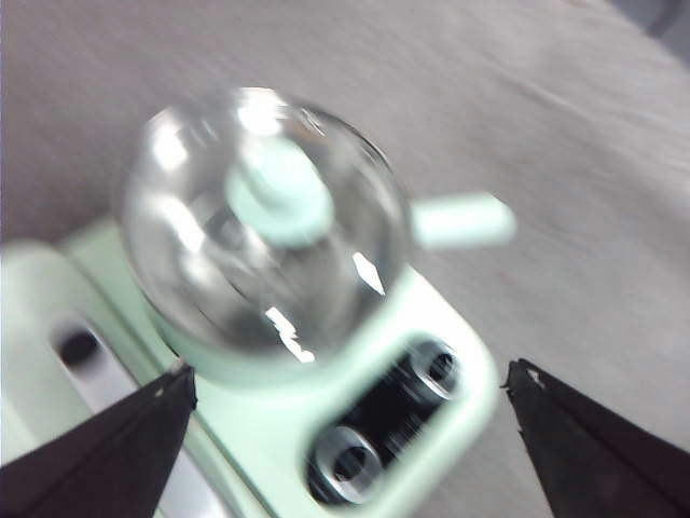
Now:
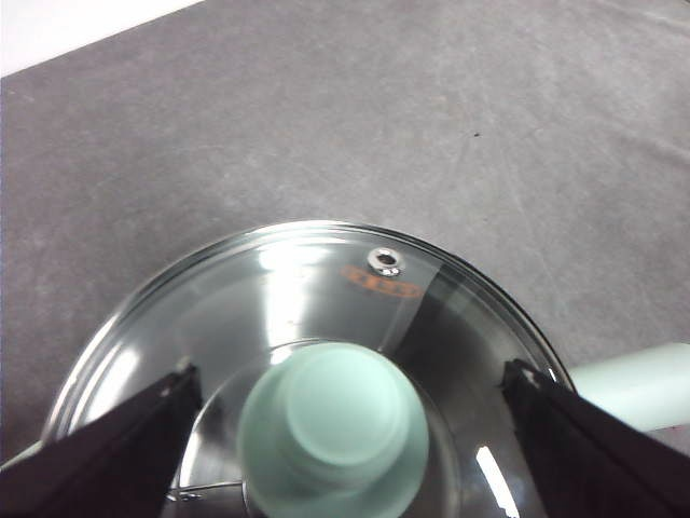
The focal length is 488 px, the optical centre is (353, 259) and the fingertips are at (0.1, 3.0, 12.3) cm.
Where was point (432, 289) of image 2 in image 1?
[340, 145]
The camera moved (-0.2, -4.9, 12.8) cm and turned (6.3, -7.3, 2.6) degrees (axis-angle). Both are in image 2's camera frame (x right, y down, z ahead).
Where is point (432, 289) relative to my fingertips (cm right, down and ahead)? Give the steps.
In image 1: (340, 145)
Lens distortion: small
With the camera's turn undone = (340, 145) rotated by (-6.3, 7.3, -2.6) degrees = (398, 199)
Disparity in y = 199 - 289 = -90 px
Pixels from centre = 199 - 259 = -60 px
Depth = (focal length × move down - pixels from centre × move ahead) / disparity = (488 × (-4.9) - (-60) × 12.8) / (-90) = (-2391.2 - (-768)) / (-90) = -1623.2 / (-90) = 18.0 cm
Right of the camera = (x - centre x) × depth / focal length = (432 - 353) × 18.0 / 488 = 2.9 cm
Down from the camera = (y - centre y) × depth / focal length = (289 - 259) × 18.0 / 488 = 1.1 cm
Offset = (right, down, depth) - fingertips = (2.9, 1.1, 18.0) - (0.1, 3.0, 12.3) = (2.8, -1.9, 5.7) cm
Would closing now pinch that exact spot? no
